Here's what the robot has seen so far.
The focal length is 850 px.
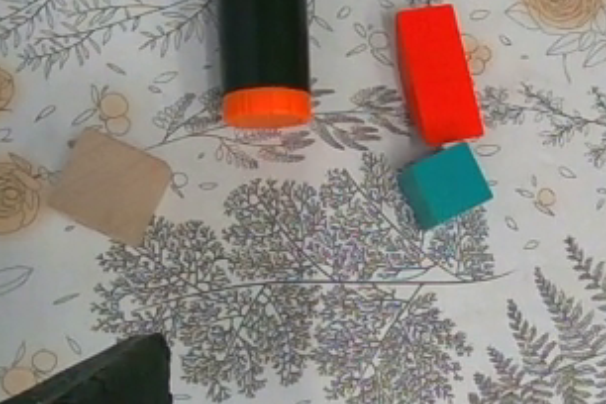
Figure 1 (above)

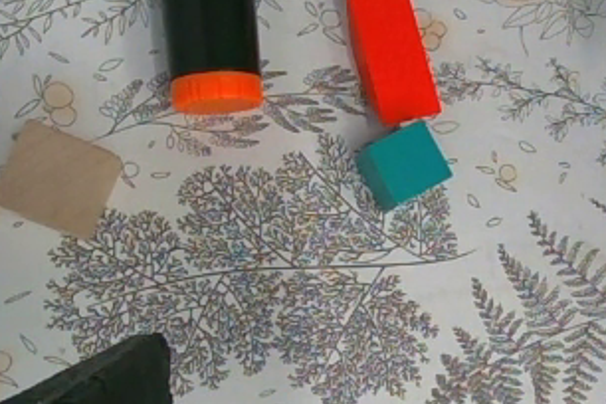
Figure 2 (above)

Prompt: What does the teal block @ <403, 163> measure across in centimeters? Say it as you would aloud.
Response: Three centimetres.

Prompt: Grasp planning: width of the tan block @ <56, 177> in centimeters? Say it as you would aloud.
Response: Four centimetres.

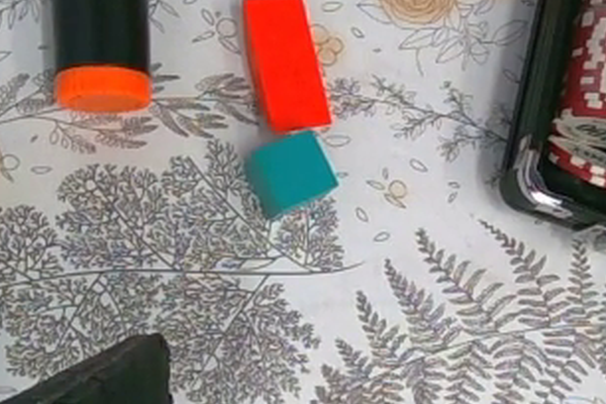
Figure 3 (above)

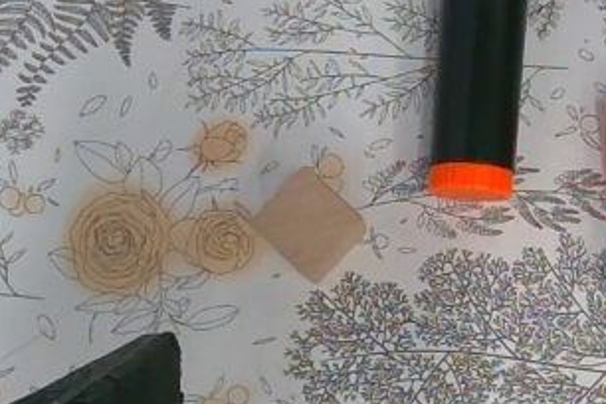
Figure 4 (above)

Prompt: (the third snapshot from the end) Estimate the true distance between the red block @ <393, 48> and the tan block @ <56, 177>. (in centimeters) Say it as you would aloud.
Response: Thirteen centimetres.

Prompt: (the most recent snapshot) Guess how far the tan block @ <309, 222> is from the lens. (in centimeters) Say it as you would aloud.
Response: Thirty-two centimetres.

